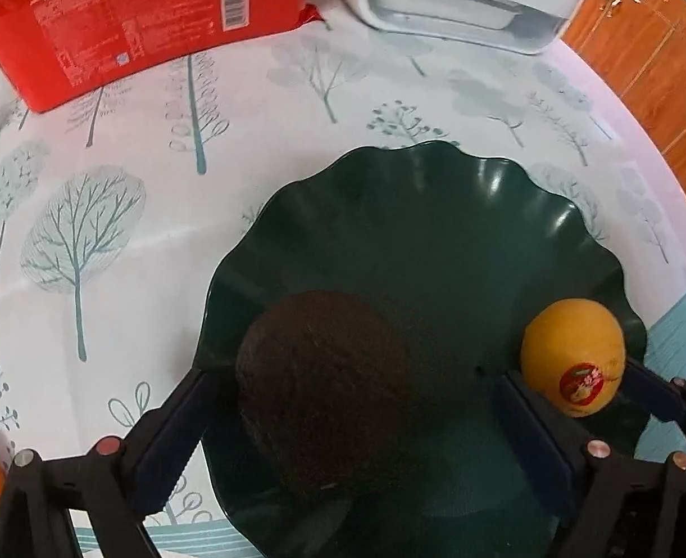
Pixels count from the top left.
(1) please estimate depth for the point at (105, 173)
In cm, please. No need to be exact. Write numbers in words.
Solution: eighteen centimetres
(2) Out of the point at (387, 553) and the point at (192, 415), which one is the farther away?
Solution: the point at (387, 553)
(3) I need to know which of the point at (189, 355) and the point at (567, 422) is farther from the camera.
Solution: the point at (189, 355)
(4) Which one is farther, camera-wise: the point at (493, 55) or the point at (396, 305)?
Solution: the point at (493, 55)
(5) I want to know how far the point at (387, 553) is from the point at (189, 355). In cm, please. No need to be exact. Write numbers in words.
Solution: thirteen centimetres
